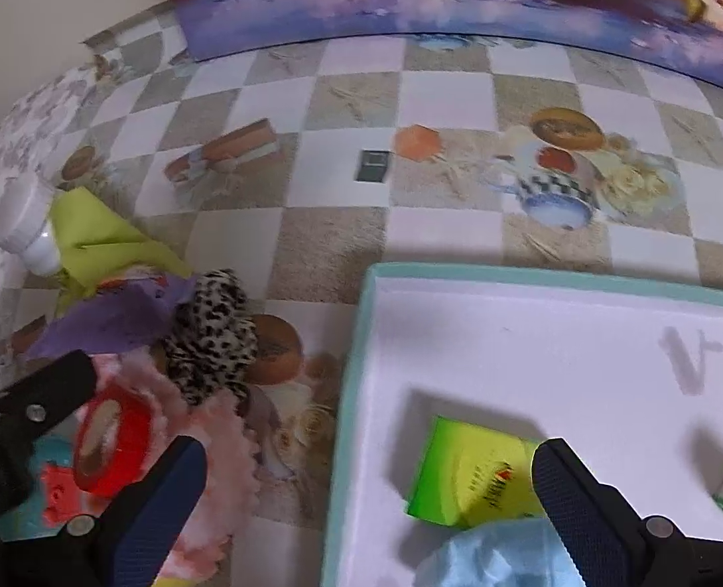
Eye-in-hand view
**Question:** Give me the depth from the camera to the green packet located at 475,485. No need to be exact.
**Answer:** 6 in.

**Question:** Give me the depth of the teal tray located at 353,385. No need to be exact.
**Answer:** 7 in.

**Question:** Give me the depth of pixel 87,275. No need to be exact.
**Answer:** 8 in.

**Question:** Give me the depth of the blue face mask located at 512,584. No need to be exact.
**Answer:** 5 in.

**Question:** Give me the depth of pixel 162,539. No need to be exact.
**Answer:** 3 in.

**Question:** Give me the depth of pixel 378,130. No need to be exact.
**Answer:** 10 in.

